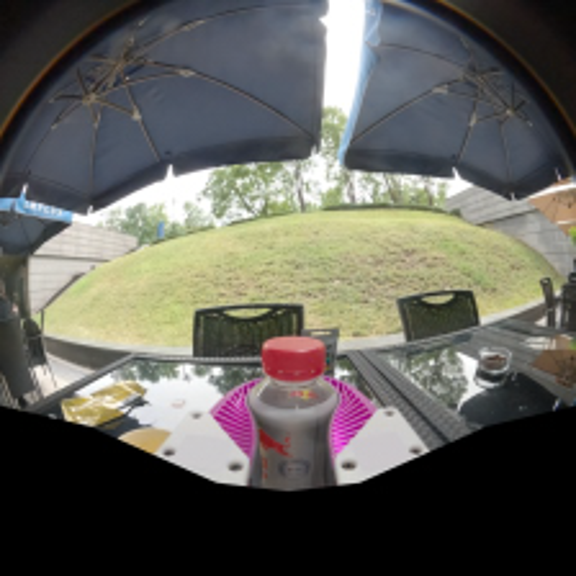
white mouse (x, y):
white mouse not found
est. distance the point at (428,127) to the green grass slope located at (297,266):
2.86 meters
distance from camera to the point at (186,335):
2.84 meters
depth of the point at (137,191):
1.68 meters
